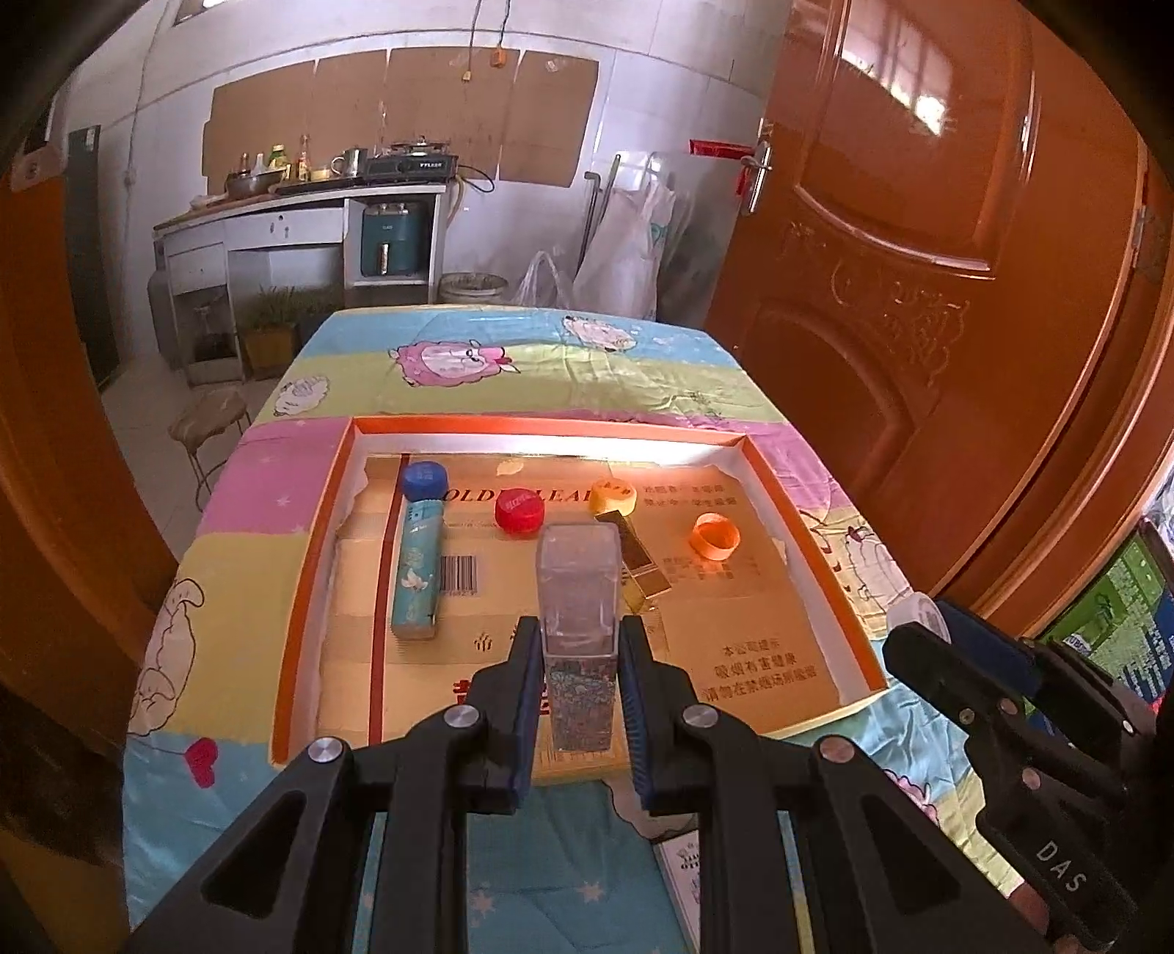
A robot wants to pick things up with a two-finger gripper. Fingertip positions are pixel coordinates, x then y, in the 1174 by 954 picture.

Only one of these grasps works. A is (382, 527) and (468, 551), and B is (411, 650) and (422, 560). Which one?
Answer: A

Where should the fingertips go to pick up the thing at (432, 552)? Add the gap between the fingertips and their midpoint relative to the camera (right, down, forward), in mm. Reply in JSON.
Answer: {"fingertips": [[380, 568], [462, 571]], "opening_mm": 45, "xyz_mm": [-87, 30, 228]}

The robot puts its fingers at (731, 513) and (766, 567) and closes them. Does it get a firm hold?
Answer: No

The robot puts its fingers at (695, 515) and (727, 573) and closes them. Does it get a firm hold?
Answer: Yes

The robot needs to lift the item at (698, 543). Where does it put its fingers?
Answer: [[676, 523], [746, 561]]

